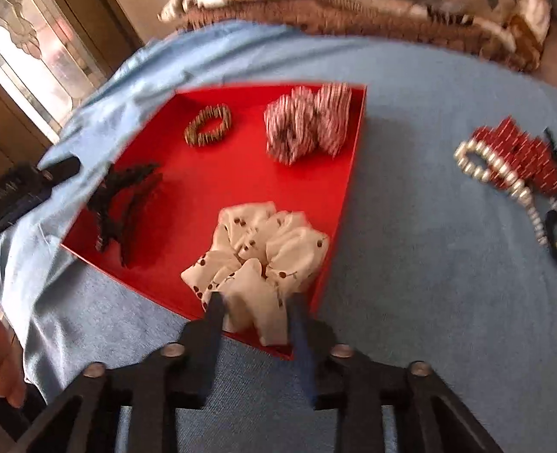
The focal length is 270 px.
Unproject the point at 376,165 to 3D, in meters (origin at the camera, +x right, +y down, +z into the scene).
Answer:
(0.084, -0.051, 0.210)

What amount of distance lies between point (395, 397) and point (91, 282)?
0.26 metres

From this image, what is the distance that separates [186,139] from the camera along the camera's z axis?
26.6 centimetres

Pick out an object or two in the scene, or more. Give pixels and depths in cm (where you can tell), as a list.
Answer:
- white dotted scrunchie (259,247): 15.4 cm
- red checked scrunchie (304,123): 20.4 cm
- red tray (216,174): 23.5 cm
- gold beaded ring (208,124)

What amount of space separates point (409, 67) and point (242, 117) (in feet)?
0.80

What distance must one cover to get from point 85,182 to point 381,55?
471 mm

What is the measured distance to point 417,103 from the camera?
0.789 feet

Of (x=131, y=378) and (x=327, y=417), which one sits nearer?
(x=131, y=378)

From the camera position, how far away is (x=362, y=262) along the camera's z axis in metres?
0.17

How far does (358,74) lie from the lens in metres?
0.29

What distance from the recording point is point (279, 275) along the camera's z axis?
0.454 feet

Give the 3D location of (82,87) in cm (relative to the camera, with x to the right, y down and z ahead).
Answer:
(-74.6, -55.6, 71.8)

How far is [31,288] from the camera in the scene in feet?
0.73

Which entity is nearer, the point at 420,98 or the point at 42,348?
the point at 42,348

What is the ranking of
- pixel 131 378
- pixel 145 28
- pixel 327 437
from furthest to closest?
1. pixel 145 28
2. pixel 327 437
3. pixel 131 378

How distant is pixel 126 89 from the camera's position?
1.546 ft

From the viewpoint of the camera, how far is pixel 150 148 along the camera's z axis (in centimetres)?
27.4
